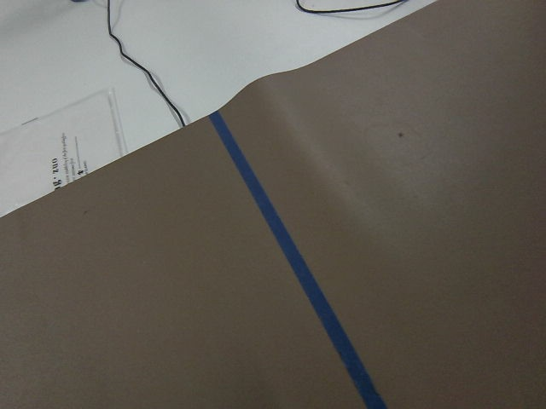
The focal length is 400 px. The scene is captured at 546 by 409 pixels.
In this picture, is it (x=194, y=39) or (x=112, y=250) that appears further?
(x=194, y=39)

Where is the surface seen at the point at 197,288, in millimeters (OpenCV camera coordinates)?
(-54, 58, 282)

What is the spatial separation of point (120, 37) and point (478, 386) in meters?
0.659

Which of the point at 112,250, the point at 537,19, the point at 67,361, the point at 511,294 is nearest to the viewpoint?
the point at 511,294

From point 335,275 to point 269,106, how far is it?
0.166 metres

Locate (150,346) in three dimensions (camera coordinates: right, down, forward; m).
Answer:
(-0.083, 0.094, 0.268)

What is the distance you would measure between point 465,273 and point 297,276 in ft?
0.355

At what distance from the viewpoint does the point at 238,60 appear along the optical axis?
55.4 cm

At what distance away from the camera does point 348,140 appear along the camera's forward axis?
321 mm

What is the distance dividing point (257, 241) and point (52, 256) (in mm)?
169

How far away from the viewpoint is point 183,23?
618 mm

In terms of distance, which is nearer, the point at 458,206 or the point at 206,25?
the point at 458,206

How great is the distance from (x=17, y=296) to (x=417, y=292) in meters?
0.295

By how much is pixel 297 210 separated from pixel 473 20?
24.9 cm

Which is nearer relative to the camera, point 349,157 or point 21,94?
point 349,157

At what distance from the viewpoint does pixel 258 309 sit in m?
0.266

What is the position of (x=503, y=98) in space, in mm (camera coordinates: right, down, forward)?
(183, -86, 314)

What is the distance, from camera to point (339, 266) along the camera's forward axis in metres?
0.271

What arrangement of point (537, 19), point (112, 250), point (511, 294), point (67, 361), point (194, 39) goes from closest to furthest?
point (511, 294), point (67, 361), point (112, 250), point (537, 19), point (194, 39)

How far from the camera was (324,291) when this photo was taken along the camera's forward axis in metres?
0.264

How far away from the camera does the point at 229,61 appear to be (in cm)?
55.6

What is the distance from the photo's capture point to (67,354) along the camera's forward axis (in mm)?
276

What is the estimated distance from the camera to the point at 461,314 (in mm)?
241
